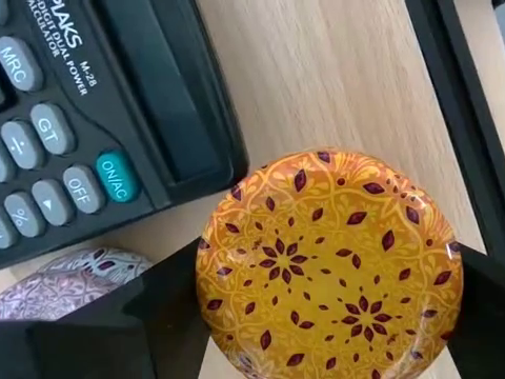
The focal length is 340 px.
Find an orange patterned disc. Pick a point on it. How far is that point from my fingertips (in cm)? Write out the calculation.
Where the fingertips would meet: at (324, 247), depth ≈ 10.9 cm
Orange patterned disc: at (329, 263), depth ≈ 7.3 cm
Forward = object depth − fingertip depth = 7.3 − 10.9 = -3.6 cm
Right of the fingertips ≈ -0.2 cm
Down from the fingertips ≈ -0.3 cm
Straight-line distance = √(forward² + right² + down²) = √((-3.6)² + (-0.2)² + (-0.3)²) = 3.6 cm
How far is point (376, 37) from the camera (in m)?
0.128
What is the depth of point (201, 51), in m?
0.094
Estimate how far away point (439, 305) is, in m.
0.071
